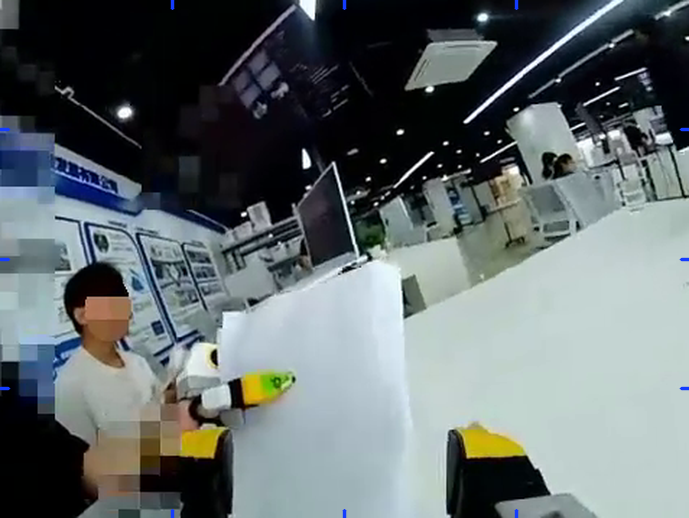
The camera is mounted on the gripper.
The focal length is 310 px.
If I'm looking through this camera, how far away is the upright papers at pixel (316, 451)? Roughly 0.195 m.
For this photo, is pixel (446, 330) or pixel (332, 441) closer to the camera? That's pixel (332, 441).
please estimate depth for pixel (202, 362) Looks like 0.312 m.
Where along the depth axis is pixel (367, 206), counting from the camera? It's roughly 5.105 m from the lens.
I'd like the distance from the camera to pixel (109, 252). 1.788 m.
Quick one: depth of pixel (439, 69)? Maybe 2.803 m.
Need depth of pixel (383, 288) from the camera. The camera is 0.234 m from pixel (383, 288).
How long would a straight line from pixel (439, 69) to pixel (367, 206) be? Straight line: 2.692 m.
